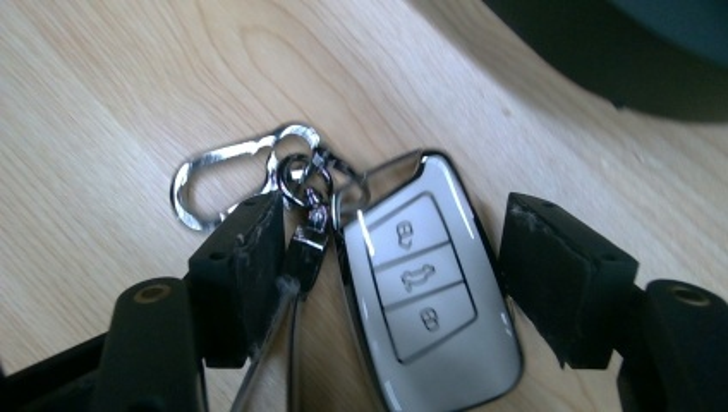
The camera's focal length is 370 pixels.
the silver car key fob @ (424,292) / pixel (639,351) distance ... 44 mm
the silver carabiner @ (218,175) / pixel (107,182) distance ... 33 mm
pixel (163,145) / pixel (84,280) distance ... 46 mm
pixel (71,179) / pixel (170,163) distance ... 30 mm
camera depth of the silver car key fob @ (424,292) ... 94 mm
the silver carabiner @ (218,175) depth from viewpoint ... 108 mm
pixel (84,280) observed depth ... 108 mm
